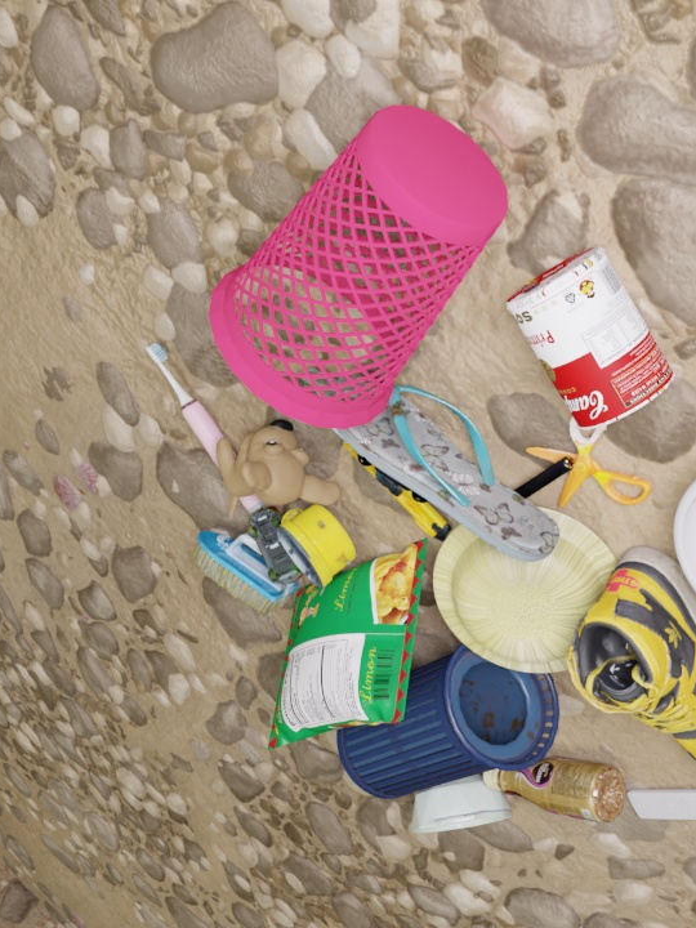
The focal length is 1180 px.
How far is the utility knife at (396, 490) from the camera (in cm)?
121.2
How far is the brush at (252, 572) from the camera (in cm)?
141.2
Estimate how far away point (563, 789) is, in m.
1.247
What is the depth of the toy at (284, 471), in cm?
126.6
